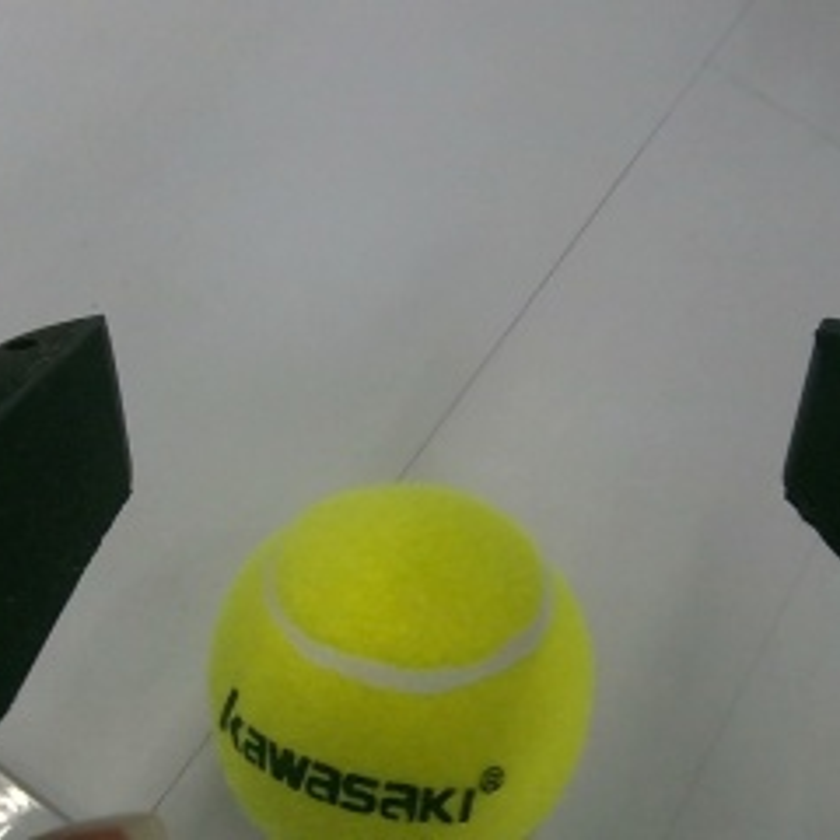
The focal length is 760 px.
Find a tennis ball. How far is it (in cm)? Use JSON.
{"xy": [400, 666], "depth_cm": 10.7}
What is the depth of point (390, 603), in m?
0.111
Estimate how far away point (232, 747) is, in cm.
11.6
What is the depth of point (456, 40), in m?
0.222
